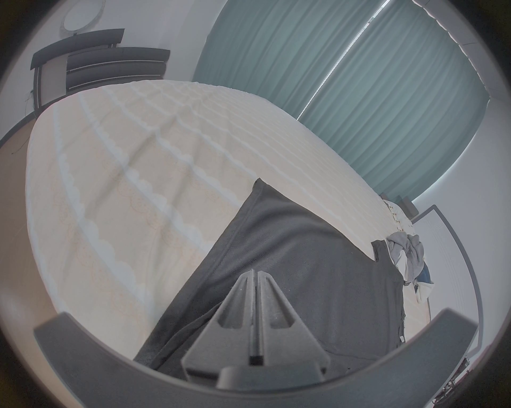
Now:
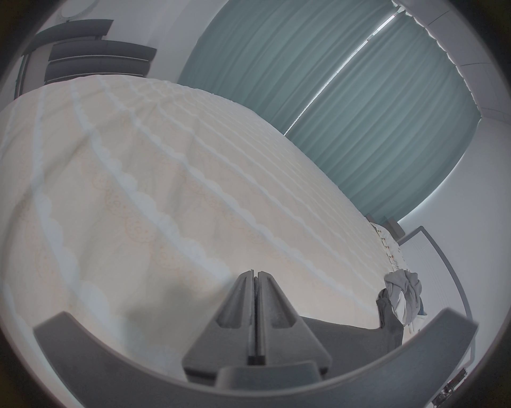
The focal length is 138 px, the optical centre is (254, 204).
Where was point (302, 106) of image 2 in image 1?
[312, 91]
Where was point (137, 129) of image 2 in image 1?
[198, 116]
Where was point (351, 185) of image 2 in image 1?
[363, 164]
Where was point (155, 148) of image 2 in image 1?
[212, 126]
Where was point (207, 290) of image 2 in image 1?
[247, 178]
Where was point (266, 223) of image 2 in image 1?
[275, 164]
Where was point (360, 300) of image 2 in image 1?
[350, 229]
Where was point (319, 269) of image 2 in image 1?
[311, 194]
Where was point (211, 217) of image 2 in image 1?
[247, 155]
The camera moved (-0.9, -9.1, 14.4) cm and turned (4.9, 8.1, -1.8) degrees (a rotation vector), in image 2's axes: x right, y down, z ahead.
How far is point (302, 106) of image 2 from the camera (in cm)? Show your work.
In image 1: (312, 91)
Lens distortion: too large to triangulate
Estimated depth ~ 113.7 cm
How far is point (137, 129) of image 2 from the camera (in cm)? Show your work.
In image 1: (198, 116)
Lens distortion: too large to triangulate
Estimated depth ~ 14.1 cm
